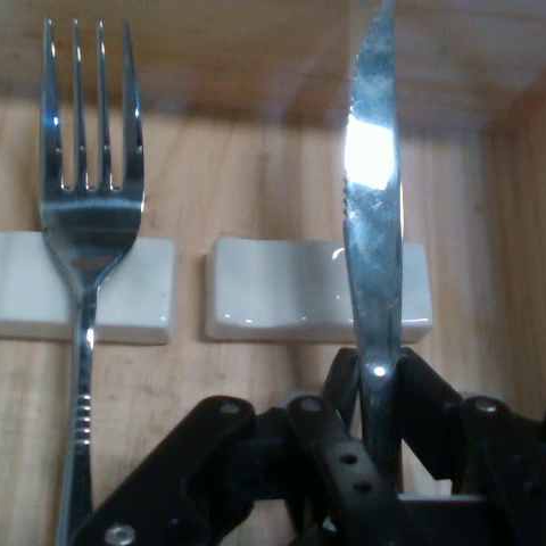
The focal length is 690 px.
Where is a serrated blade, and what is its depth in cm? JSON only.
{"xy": [372, 226], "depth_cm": 18.2}
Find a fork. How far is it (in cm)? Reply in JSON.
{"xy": [92, 221], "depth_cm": 21.8}
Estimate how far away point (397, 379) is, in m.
0.174
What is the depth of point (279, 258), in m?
0.230
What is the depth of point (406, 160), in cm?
27.0
